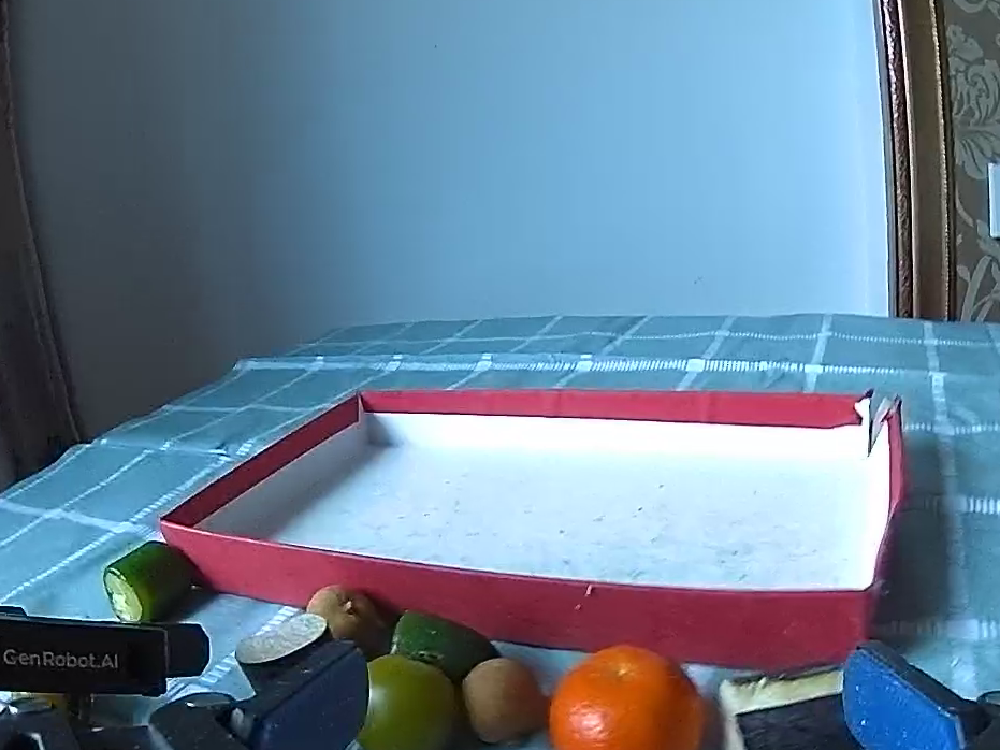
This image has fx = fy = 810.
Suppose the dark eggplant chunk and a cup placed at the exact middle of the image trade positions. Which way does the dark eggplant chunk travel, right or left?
left
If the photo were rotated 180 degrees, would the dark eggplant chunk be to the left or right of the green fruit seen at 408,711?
left
